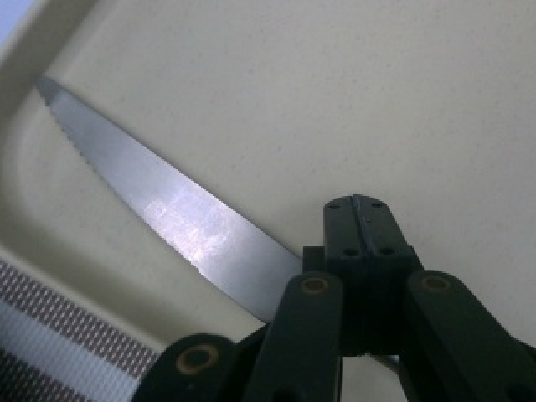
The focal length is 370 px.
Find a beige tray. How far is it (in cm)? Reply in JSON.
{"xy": [511, 126], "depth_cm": 13.3}
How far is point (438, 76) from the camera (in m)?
0.132
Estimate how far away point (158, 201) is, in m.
0.123
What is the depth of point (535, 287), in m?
0.131
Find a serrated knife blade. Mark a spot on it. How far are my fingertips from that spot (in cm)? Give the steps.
Where the fingertips would meet: pixel (354, 225), depth: about 11.4 cm
Serrated knife blade: pixel (176, 221), depth: about 12.3 cm
Ahead = object depth - fingertip depth = 12.3 - 11.4 = 0.9 cm
Right of the fingertips: about -5.9 cm
Down from the fingertips: about 0.0 cm
Total distance = sqrt(ahead^2 + right^2 + down^2) = sqrt(0.9^2 + (-5.9)^2 + 0.0^2) = 6.0 cm
